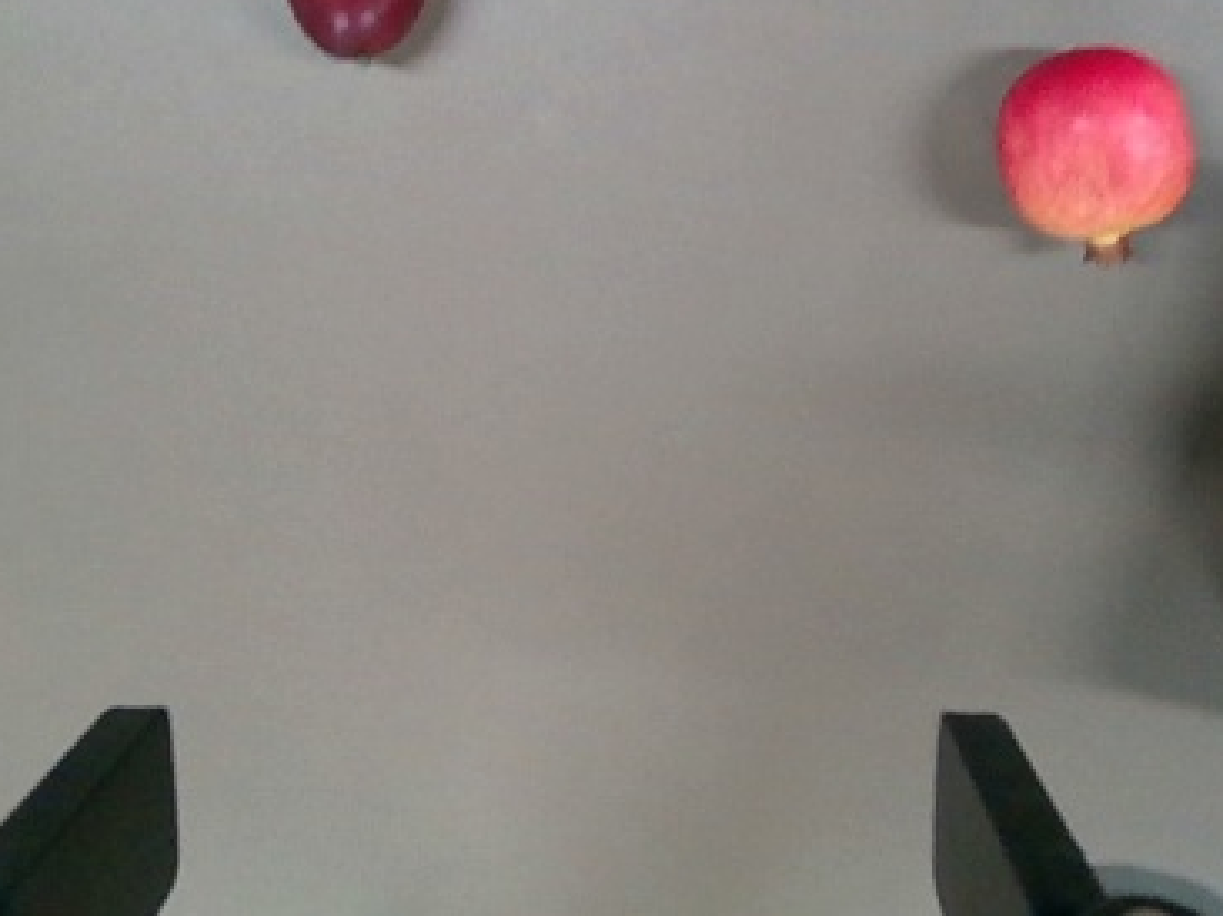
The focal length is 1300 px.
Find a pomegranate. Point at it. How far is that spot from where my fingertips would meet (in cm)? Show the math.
Where the fingertips would meet: at (554, 781), depth ~ 16.4 cm
Pomegranate: at (1097, 145), depth ~ 49.1 cm
Ahead = object depth - fingertip depth = 49.1 - 16.4 = 32.7 cm
Right of the fingertips ~ 18.6 cm
Down from the fingertips ~ -11.8 cm
Distance = sqrt(ahead**2 + right**2 + down**2) = sqrt(32.7**2 + 18.6**2 + (-11.8)**2) = 39.4 cm
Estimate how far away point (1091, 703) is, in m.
0.616
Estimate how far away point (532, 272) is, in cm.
59.5
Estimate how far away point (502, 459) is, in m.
0.616
